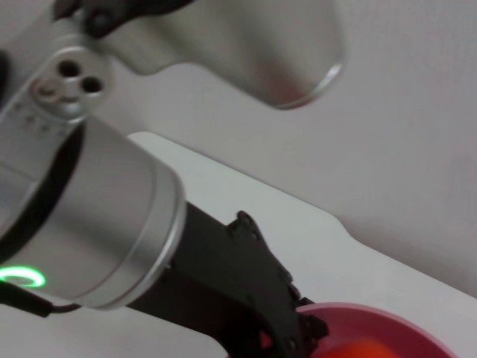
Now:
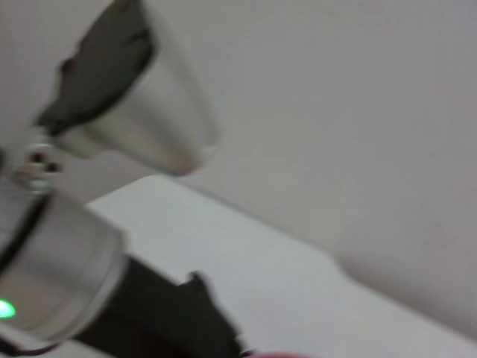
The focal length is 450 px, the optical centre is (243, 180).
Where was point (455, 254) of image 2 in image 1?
[461, 221]
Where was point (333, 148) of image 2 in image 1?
[336, 107]
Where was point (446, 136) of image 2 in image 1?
[463, 94]
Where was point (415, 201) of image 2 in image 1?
[422, 164]
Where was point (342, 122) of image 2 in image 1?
[348, 78]
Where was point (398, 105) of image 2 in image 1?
[412, 60]
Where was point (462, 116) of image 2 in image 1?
out of view
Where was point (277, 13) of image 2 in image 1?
out of view
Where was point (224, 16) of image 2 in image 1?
out of view
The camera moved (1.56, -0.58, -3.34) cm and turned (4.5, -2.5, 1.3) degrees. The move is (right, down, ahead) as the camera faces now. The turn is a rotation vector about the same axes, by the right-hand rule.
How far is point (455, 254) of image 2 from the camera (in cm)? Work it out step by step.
In image 1: (461, 221)
Lens distortion: small
Corrected for the turn = (461, 221) rotated by (-4.5, 2.5, -1.3) degrees = (489, 253)
Parallax in x = 489 - 455 = 34 px
Pixels from centre = 489 - 243 = 246 px
Depth = (focal length * move right - pixels from centre * move ahead) / parallax = (450 * 1.56 - 246 * (-3.34)) / 34 = (702 - (-821.64)) / 34 = 1523.64 / 34 = 44.8 cm
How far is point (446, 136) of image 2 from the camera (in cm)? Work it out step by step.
In image 1: (463, 94)
Lens distortion: small
Corrected for the turn = (463, 94) rotated by (-4.5, 2.5, -1.3) degrees = (483, 123)
Parallax in x = 483 - 446 = 37 px
Pixels from centre = 483 - 243 = 240 px
Depth = (focal length * move right - pixels from centre * move ahead) / parallax = (450 * 1.56 - 240 * (-3.34)) / 37 = (702 - (-801.6)) / 37 = 1503.6 / 37 = 40.6 cm
